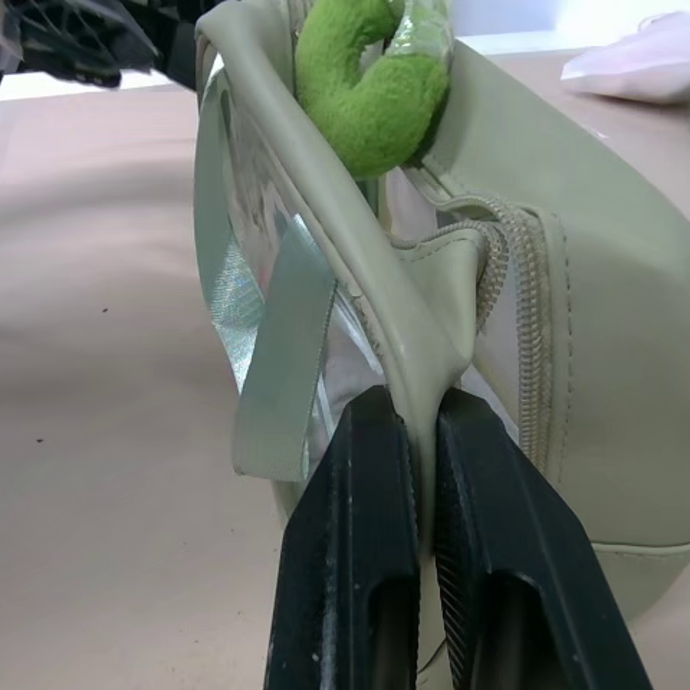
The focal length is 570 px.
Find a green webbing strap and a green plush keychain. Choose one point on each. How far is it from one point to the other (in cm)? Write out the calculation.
Green webbing strap: at (272, 338), depth ≈ 12.8 cm
Green plush keychain: at (375, 114), depth ≈ 11.8 cm
Offset in the image plane ≈ 5.2 cm
Depth offset = 12.8 - 11.8 = 1.0 cm
Total distance = sqrt(offset in the image plane^2 + depth offset^2) = sqrt(5.2^2 + 1.0^2) = 5.3 cm
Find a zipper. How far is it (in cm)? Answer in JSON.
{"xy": [512, 230], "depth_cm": 9.5}
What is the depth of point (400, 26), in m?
0.125
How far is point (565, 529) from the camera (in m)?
0.065
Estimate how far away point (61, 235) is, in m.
0.390
